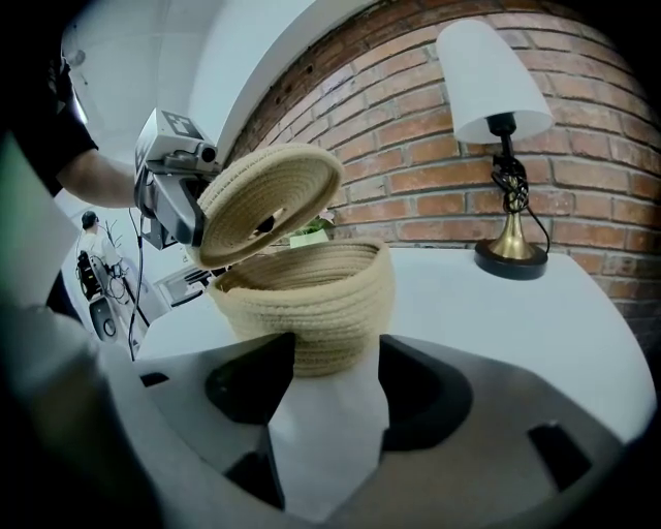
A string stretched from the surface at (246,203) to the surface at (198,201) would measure four centimetres.
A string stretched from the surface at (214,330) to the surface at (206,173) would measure twenty-six centimetres.
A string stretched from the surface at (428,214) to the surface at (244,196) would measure thirty-six centimetres.
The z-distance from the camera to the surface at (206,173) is fifteen centimetres.
